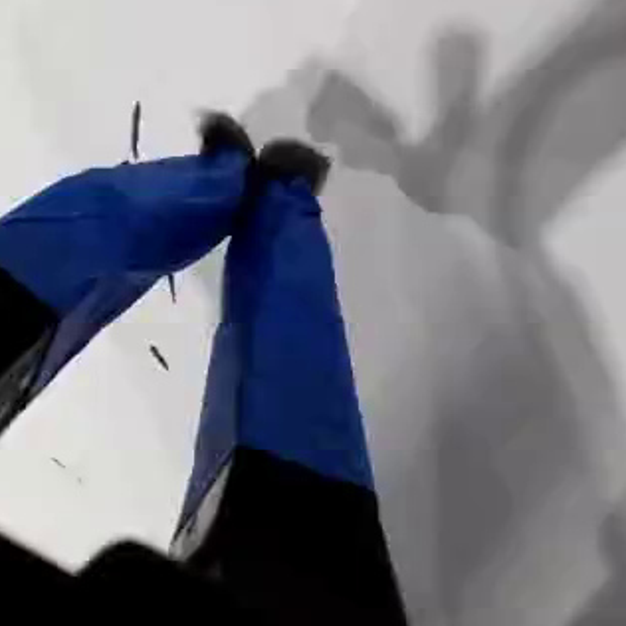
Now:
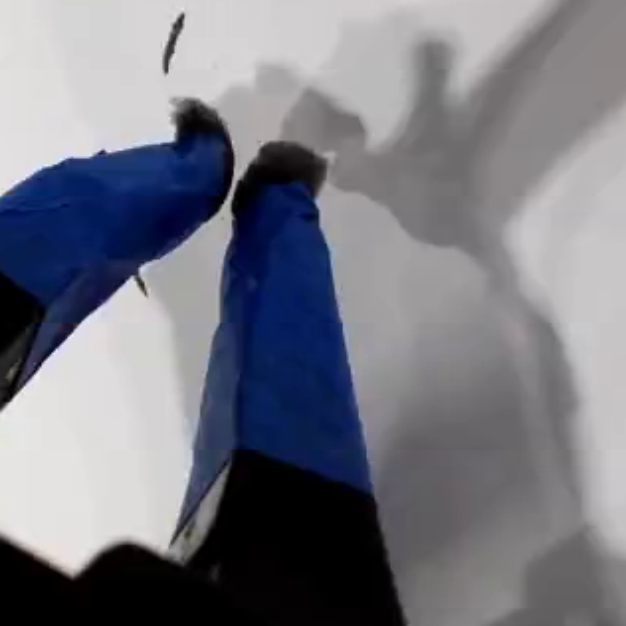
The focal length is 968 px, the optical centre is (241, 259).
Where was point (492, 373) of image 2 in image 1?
[487, 348]
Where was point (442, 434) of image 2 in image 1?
[461, 426]
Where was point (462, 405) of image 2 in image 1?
[470, 389]
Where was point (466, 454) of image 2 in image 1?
[488, 439]
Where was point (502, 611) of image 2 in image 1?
[573, 601]
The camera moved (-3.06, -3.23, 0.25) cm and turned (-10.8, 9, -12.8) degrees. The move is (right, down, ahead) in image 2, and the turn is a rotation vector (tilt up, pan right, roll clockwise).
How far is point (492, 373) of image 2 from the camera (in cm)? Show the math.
Same point in image 1: (487, 348)
Lens distortion: small
Without the rotation = (487, 348) rotated by (10.8, -9, 12.8) degrees = (325, 200)
Disparity in y = 200 − 373 = -173 px
Pixels from centre = 200 − 259 = -59 px
Depth = (focal length × move down − pixels from centre × move ahead) / disparity = (968 × (-3.23) − (-59) × 0.25) / (-173) = (-3126.64 − (-14.75)) / (-173) = -3111.89 / (-173) = 18.0 cm
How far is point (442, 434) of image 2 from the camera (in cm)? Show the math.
Same point in image 1: (461, 426)
Lens distortion: small
Without the rotation = (461, 426) rotated by (10.8, -9, 12.8) degrees = (283, 268)
Disparity in y = 268 − 434 = -166 px
Pixels from centre = 268 − 259 = 9 px
Depth = (focal length × move down − pixels from centre × move ahead) / disparity = (968 × (-3.23) − 9 × 0.25) / (-166) = (-3126.64 − 2.25) / (-166) = -3128.89 / (-166) = 18.8 cm
